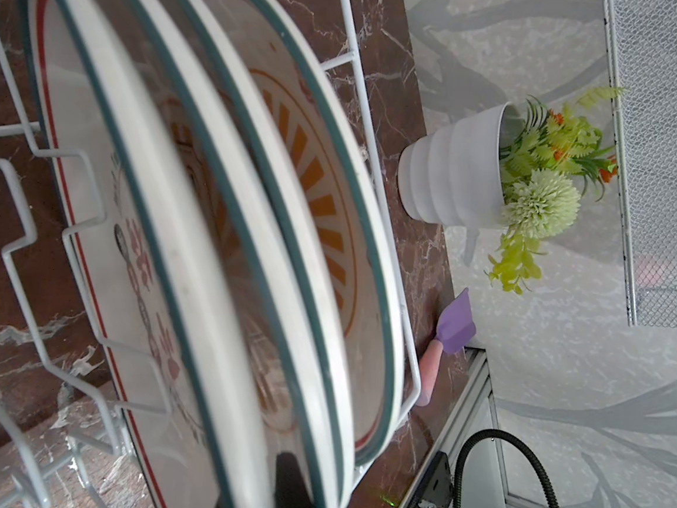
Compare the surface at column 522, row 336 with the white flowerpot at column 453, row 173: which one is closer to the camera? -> the white flowerpot at column 453, row 173
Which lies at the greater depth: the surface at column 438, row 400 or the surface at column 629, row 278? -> the surface at column 438, row 400
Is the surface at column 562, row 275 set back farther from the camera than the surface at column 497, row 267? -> yes
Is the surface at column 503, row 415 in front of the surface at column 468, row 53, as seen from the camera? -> no
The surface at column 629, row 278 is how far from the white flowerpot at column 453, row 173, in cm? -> about 21.3cm
